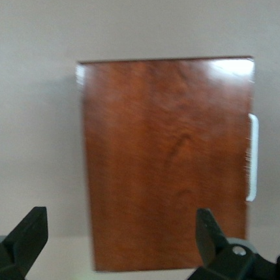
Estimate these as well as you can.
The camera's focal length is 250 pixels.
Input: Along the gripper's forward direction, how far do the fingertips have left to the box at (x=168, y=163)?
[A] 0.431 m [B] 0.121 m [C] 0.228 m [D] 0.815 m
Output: C
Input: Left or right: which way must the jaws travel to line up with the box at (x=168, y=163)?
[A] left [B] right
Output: B
